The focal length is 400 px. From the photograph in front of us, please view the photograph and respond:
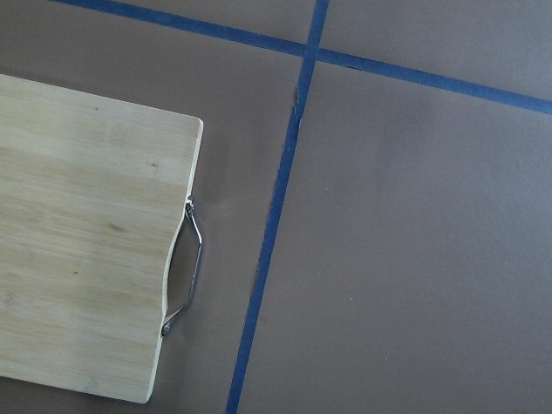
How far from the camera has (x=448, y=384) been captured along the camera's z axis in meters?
0.356

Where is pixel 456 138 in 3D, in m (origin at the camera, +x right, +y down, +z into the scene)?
(0.151, -0.058, 0.338)

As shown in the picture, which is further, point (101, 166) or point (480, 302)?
point (480, 302)

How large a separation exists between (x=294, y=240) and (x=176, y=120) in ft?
0.450

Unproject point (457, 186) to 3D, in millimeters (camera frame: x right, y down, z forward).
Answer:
(154, -17, 341)

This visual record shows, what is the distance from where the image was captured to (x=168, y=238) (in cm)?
32.8

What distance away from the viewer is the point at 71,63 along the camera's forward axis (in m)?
0.324

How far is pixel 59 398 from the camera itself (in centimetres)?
34.6

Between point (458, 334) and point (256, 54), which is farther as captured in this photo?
point (458, 334)

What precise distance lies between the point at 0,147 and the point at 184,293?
0.609 ft

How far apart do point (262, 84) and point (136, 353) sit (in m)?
0.247

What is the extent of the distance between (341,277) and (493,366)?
0.159 meters

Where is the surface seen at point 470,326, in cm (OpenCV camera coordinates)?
(17.0, 10.5, 35.2)

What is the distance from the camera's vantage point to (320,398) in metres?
0.354

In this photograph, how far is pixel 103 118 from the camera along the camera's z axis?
1.041 ft

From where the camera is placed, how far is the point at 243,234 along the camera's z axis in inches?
13.38

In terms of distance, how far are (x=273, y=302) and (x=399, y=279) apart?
11.0 cm

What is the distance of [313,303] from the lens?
0.347 meters

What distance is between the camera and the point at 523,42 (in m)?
0.332

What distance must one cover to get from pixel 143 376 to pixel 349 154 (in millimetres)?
255
